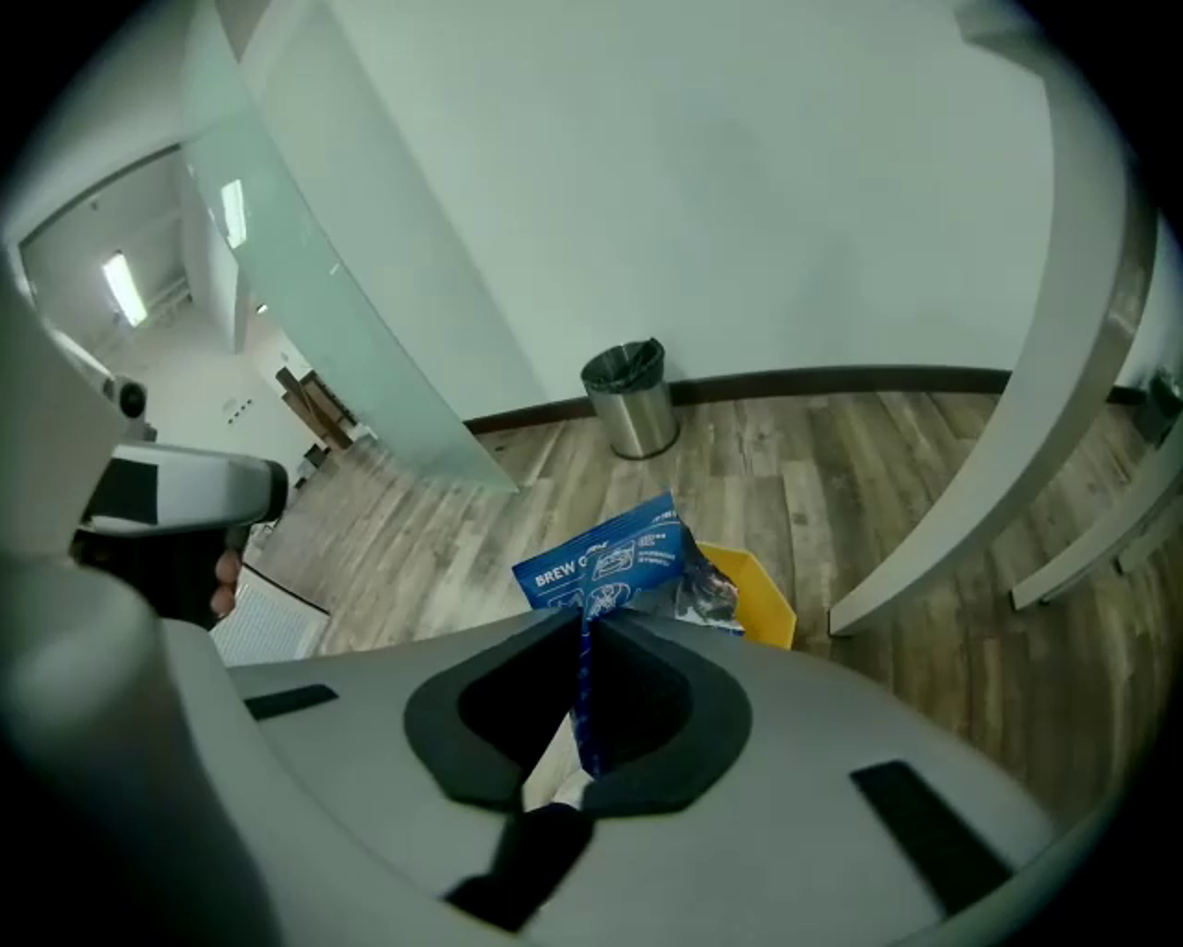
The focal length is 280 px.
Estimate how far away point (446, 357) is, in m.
1.117
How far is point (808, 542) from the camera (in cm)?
51.5
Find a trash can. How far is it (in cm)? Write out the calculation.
Location: (631, 363)
Endpoints: (618, 346), (639, 457)
Span in the image = sqrt((639 - 618)^2 + (457 - 346)^2) = 113 px
Real span ≈ 35.3 cm
Distance = focal length * real span / span in the image = 280 * 35.3 / 113 = 87.5 cm
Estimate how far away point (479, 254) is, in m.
0.745
